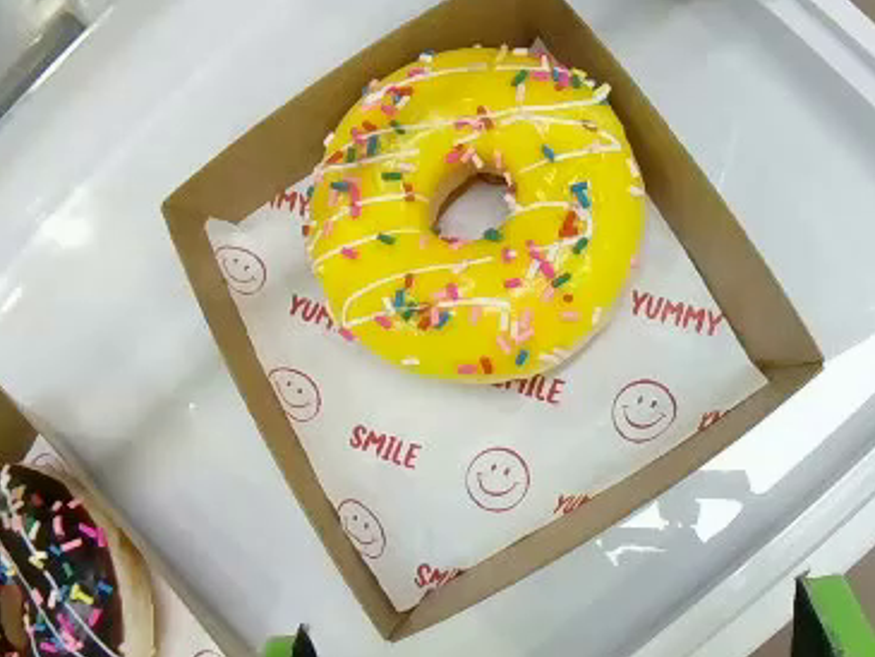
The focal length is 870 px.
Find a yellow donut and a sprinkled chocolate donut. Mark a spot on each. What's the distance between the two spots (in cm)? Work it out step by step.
Yellow donut: at (485, 310), depth ≈ 21.5 cm
Sprinkled chocolate donut: at (39, 600), depth ≈ 21.9 cm
Offset in the image plane ≈ 15.5 cm
Depth offset = 21.9 - 21.5 = 0.4 cm
Straight-line distance = √(offset in the image plane² + depth offset²) = √(15.5² + 0.4²) = 15.5 cm
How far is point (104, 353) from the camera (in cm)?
26.9
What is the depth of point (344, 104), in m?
0.244
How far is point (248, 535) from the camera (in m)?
0.251
